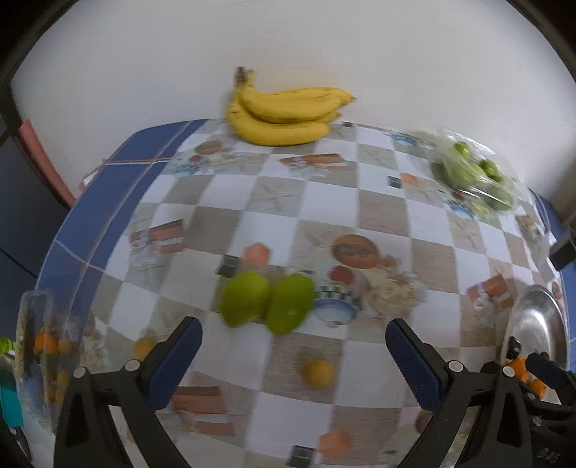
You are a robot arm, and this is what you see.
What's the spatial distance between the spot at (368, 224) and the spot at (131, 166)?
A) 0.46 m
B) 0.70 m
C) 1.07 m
A) 0.46 m
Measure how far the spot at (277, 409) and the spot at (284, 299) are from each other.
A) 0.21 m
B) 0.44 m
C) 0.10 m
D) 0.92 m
C) 0.10 m
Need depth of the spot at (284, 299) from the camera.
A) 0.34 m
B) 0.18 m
B) 0.18 m
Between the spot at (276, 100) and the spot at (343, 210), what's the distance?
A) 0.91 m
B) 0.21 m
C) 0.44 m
B) 0.21 m
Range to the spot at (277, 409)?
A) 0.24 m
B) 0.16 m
B) 0.16 m
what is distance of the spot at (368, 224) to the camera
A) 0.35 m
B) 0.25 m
B) 0.25 m
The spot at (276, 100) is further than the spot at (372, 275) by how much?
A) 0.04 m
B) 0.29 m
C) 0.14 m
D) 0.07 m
D) 0.07 m
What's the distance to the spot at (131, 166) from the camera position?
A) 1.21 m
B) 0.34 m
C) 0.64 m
B) 0.34 m
